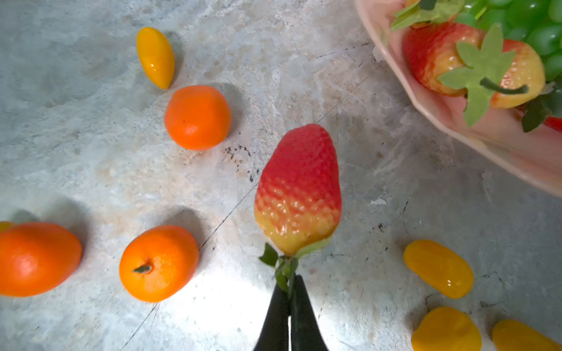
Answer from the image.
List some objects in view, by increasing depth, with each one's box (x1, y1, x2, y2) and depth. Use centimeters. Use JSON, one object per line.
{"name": "yellow oval fruit", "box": [411, 307, 482, 351], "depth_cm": 11.8}
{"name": "yellow oval fruit", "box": [404, 240, 474, 299], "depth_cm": 12.0}
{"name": "yellow oval fruit", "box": [137, 27, 175, 89], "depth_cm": 14.2}

